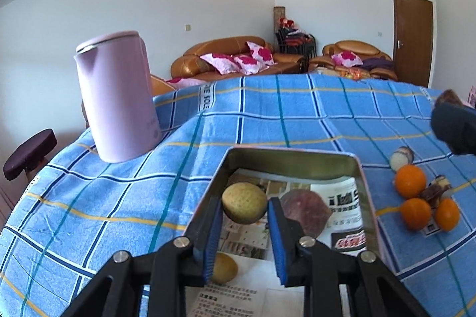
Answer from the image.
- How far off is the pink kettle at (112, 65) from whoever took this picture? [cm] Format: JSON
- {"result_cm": 23.9}
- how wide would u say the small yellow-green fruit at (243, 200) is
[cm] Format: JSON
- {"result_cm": 2.6}
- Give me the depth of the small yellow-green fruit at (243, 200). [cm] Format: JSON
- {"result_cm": 11.2}
